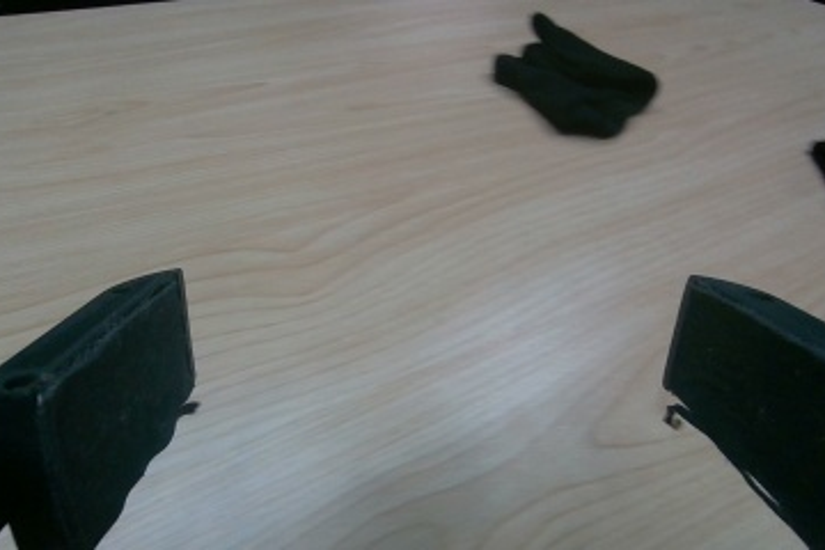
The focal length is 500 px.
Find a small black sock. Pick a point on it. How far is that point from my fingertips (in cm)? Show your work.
Where the fingertips would meet: at (425, 308), depth ≈ 11.4 cm
Small black sock: at (569, 104), depth ≈ 27.4 cm
Ahead = object depth − fingertip depth = 27.4 − 11.4 = 16.0 cm
Right of the fingertips ≈ 9.3 cm
Down from the fingertips ≈ -10.2 cm
Total distance = √(ahead² + right² + down²) = √(16.0² + 9.3² + (-10.2)²) = 21.1 cm
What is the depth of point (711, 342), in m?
0.081
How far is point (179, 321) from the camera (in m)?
0.083
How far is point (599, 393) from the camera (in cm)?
15.9
